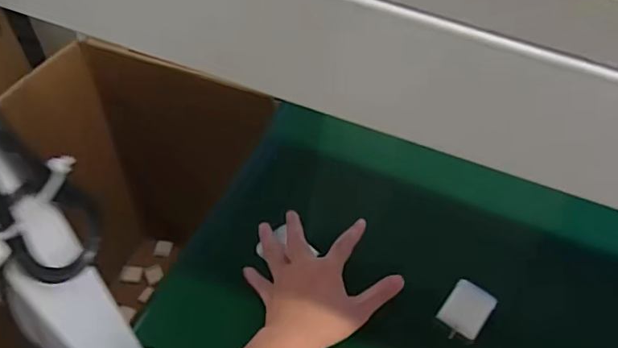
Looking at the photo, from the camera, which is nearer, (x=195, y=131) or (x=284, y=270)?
(x=284, y=270)

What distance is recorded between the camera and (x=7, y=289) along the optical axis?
270 millimetres

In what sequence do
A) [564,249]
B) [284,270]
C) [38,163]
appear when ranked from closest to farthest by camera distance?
1. [38,163]
2. [284,270]
3. [564,249]

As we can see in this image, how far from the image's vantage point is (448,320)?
49.6 centimetres

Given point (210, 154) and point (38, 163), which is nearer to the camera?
point (38, 163)

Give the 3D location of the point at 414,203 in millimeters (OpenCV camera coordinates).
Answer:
(180, 50, 870)

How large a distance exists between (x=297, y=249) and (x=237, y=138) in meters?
0.436

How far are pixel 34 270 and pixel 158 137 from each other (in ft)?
1.971

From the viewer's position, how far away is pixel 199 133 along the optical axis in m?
0.878

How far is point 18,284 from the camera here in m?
0.273

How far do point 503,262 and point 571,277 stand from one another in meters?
0.106

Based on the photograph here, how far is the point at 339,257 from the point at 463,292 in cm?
13.3

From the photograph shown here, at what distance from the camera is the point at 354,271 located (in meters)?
0.892

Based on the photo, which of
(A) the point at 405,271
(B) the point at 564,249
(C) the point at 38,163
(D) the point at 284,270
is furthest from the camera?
(A) the point at 405,271

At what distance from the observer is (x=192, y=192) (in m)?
0.883

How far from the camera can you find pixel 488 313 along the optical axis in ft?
1.617

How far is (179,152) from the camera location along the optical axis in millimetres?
865

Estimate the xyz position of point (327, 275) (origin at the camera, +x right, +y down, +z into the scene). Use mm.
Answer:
(18, 90, 457)

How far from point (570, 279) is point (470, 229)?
16.9cm

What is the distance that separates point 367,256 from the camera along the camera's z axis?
88.8 centimetres

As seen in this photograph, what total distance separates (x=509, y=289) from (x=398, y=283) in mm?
372

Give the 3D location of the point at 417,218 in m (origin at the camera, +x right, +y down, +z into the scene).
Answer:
(0.185, 0.076, 0.872)
